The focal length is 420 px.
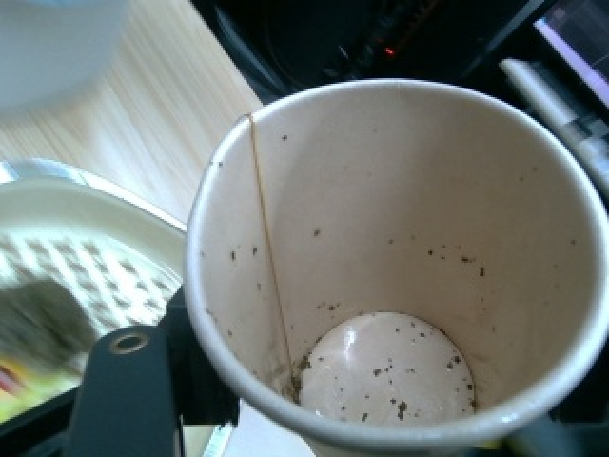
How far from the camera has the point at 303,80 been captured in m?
1.781

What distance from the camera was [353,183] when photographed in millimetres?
115

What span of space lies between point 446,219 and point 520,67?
61.91 inches

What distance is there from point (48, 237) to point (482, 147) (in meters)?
0.193

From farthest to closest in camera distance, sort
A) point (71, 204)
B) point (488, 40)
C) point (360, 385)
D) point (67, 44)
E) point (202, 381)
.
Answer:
point (488, 40), point (67, 44), point (71, 204), point (360, 385), point (202, 381)

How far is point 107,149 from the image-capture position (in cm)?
38.3

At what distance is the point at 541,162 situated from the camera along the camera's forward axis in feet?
0.258

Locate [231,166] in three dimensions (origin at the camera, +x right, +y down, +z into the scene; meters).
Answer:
(-0.014, -0.012, 0.083)

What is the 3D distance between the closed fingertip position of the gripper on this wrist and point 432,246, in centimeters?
2.9

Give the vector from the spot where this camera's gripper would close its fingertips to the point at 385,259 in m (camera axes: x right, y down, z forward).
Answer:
(0.010, 0.005, 0.033)

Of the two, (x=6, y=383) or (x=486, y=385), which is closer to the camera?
(x=486, y=385)

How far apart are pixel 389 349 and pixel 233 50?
5.968 ft

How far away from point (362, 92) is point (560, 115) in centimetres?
152.9

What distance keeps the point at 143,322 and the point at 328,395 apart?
0.110m

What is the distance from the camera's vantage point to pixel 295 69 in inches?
69.41

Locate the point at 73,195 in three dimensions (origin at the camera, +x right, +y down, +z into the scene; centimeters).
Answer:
(-10.7, -1.6, 20.2)

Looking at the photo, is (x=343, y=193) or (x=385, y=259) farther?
(x=385, y=259)

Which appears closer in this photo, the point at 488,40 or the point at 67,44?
the point at 67,44

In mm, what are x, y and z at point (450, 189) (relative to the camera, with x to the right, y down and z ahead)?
(39, -10, 108)

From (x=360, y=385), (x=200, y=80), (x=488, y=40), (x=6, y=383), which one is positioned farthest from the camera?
(x=488, y=40)

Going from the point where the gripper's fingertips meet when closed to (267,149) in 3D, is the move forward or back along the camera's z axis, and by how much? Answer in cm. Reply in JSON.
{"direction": "back", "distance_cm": 2.1}

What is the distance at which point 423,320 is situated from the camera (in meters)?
0.159

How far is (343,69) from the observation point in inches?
74.12

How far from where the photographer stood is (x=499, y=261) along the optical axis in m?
0.100

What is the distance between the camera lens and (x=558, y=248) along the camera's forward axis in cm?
7.7

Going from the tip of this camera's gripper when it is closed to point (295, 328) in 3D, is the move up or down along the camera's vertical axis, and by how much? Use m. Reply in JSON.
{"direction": "down", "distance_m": 0.027}

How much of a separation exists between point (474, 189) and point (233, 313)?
0.064m
